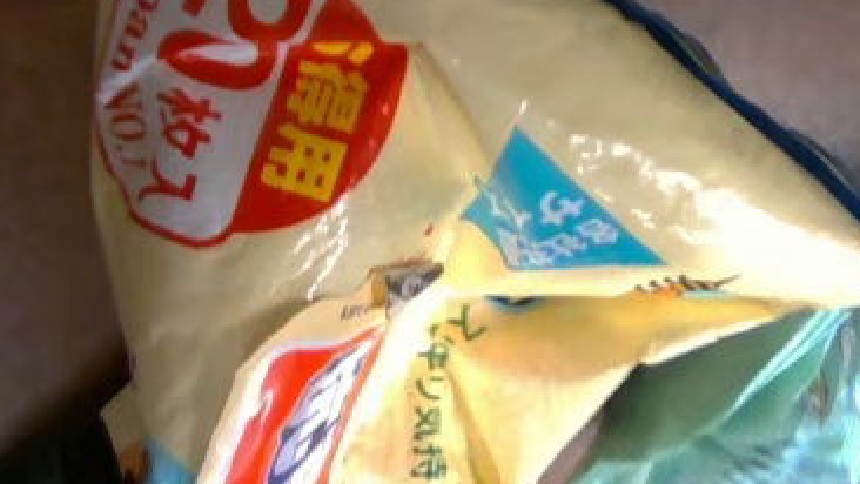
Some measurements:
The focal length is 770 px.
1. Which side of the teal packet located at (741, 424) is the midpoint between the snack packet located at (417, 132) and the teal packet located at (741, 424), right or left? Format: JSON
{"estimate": "left"}
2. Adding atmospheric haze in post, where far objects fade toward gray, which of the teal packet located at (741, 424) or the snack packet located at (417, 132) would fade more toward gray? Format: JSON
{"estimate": "the teal packet"}
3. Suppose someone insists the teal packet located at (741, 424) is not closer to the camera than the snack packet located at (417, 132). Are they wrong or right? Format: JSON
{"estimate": "right"}
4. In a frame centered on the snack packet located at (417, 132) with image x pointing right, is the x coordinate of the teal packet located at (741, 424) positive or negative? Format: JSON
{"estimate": "positive"}
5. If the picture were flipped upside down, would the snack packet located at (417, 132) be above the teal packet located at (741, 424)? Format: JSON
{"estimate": "no"}
